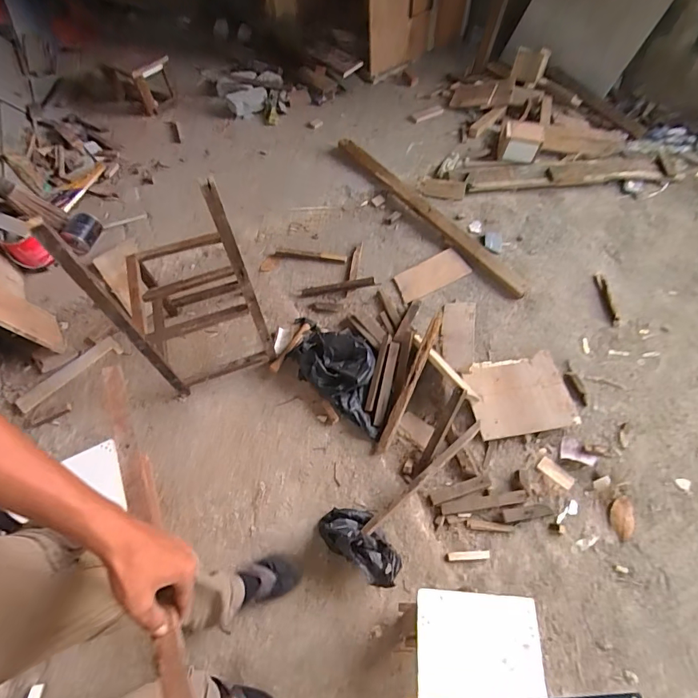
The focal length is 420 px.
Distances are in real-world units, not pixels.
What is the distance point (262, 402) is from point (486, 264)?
3.198 feet

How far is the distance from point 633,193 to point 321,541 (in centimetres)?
183.4

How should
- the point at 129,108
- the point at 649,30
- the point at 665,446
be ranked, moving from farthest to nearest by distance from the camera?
1. the point at 129,108
2. the point at 649,30
3. the point at 665,446

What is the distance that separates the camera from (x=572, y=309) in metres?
1.47

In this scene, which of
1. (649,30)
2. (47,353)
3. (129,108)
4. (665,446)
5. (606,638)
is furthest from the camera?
(129,108)

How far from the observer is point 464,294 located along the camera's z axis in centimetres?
153.0

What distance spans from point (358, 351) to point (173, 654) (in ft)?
3.17

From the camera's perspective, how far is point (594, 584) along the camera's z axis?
1.03 metres

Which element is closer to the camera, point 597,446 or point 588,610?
point 588,610

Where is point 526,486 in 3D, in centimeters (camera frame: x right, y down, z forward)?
(49.2, 38.0, 115.1)

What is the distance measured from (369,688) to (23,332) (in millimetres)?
1411

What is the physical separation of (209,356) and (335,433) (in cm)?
53.8

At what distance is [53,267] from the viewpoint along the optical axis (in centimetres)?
163.6

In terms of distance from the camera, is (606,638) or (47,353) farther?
(47,353)

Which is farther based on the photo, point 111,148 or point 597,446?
point 111,148

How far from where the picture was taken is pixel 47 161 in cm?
197.3

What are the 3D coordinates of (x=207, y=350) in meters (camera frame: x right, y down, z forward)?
(-0.499, 0.005, 1.469)

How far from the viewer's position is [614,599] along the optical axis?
3.314ft

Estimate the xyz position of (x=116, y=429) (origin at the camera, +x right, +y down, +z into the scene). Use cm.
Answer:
(-30.8, 10.6, 55.2)

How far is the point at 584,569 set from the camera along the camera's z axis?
3.434 ft

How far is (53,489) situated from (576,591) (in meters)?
1.15

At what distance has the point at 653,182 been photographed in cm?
178.0

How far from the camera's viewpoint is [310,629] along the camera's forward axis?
3.307ft
